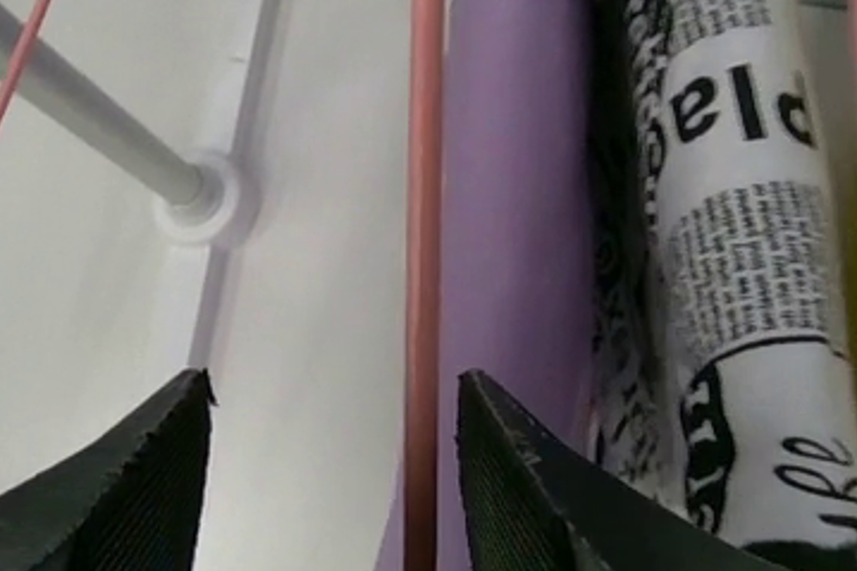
Am I to the right of the lilac cloth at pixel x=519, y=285, meaning I should slide left? nope
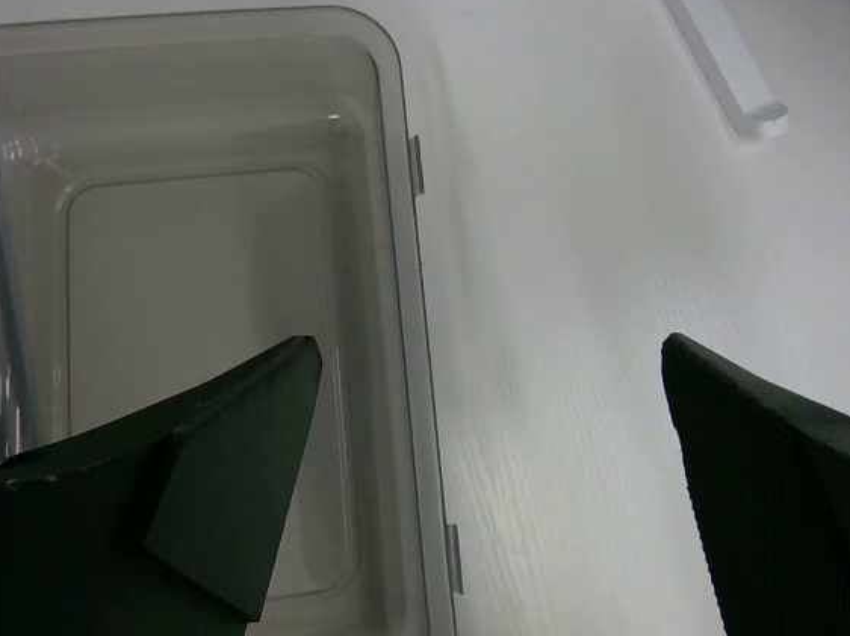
Am I to the right of the grey bin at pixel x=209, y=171, meaning I should slide left? yep
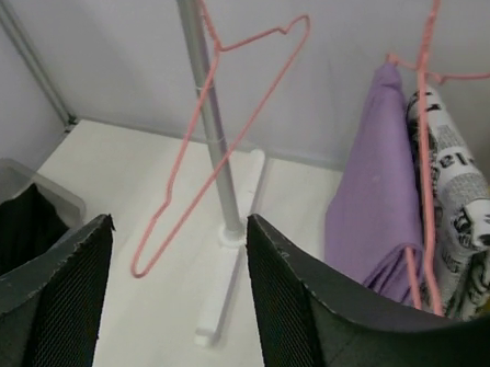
Am I to the right of the lilac cloth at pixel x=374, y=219, meaning I should slide left? nope
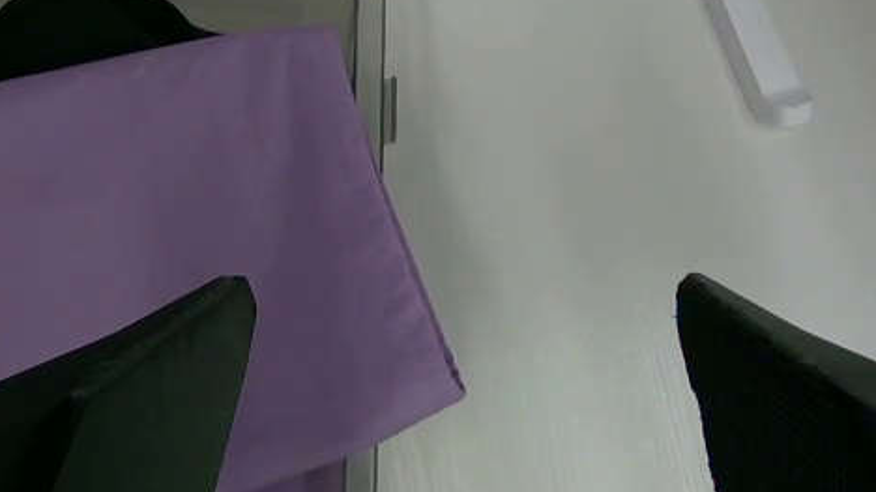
Am I to the right of the lilac cloth at pixel x=34, y=212, meaning I should slide left? yep
